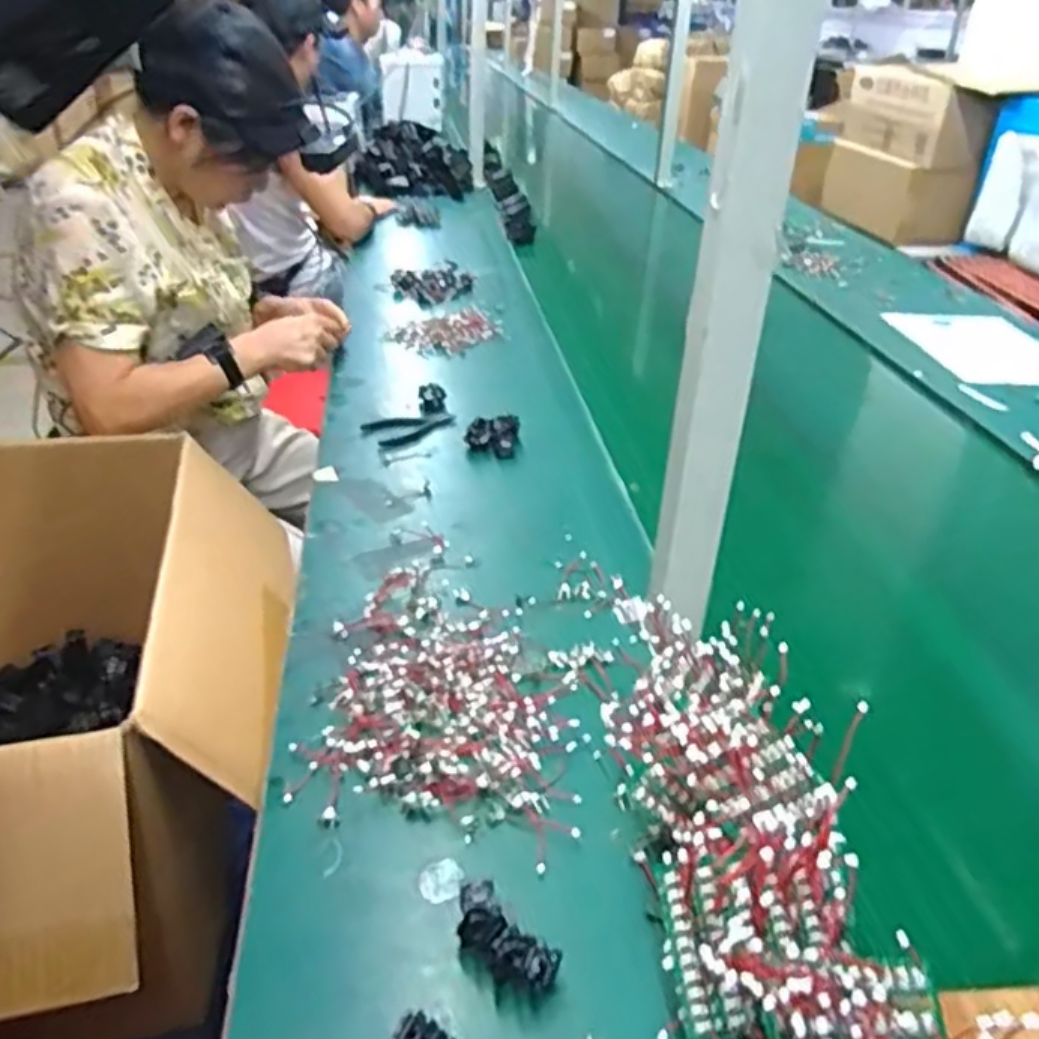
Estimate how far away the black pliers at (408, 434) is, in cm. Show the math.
Opposite edges: (362, 431), (454, 422)
Actual span parallel to the image plane ≈ 11.6 cm
Span in pixels = √((454 - 362)² + (431 - 422)²) = 92 px
Focal length ≈ 840 px
Distance from the camera = focal length · actual span / span in pixels = 840 · 11.6 / 92 = 105.9 cm
